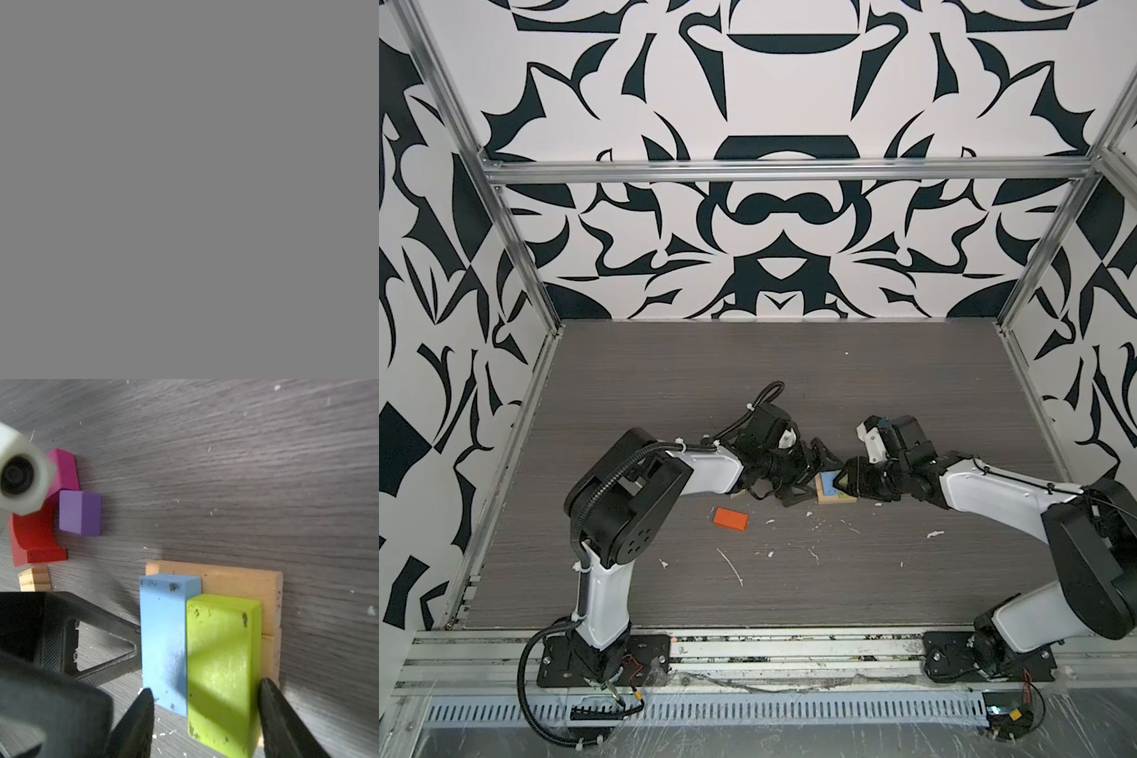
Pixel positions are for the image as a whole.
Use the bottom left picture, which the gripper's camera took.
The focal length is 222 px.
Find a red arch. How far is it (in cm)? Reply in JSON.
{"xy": [34, 541], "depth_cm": 18.9}
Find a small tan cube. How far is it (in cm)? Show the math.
Pixel: (34, 578)
Edge pixels: (19, 581), (50, 578)
Span in the image = sqrt((50 - 19)^2 + (581 - 578)^2) = 31 px
Real span ≈ 3.1 cm
Distance from the camera = focal length * real span / span in the image = 222 * 3.1 / 31 = 22.2 cm
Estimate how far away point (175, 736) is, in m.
0.15
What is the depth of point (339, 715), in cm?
9.6
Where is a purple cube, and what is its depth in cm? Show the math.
Pixel: (80, 512)
Edge pixels: (58, 512), (100, 514)
Span in the image = sqrt((100 - 58)^2 + (514 - 512)^2) = 42 px
Real span ≈ 3.2 cm
Distance from the camera = focal length * real span / span in the image = 222 * 3.2 / 42 = 16.9 cm
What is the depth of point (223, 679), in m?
0.09
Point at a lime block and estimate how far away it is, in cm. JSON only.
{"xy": [219, 662], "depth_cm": 9.1}
